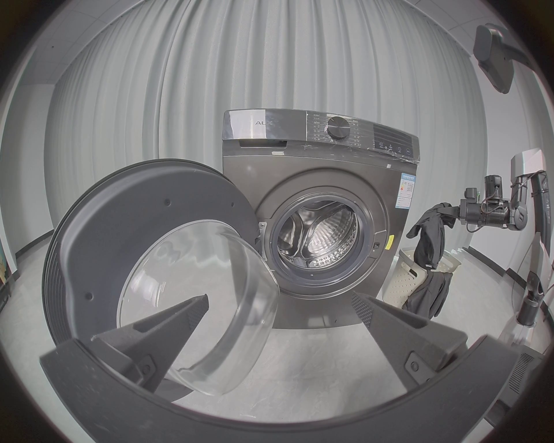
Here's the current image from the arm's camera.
Range to the beige laundry basket at (406, 277) (cm)?
56.2 centimeters
How far does the camera sit from the surface at (184, 124) (cm)?
73.9 centimeters
At what distance from the camera does the surface at (243, 308) appear (cm)?
34.6 centimeters
Estimate the camera's range to the surface at (371, 110). Give it in cm.
71.9 centimeters
What's the z-distance of the surface at (386, 292) from the camera (cm)?
71.0 centimeters
I need to know which is nearer the camera, the surface at (366, 159) or the surface at (149, 237).
The surface at (149, 237)
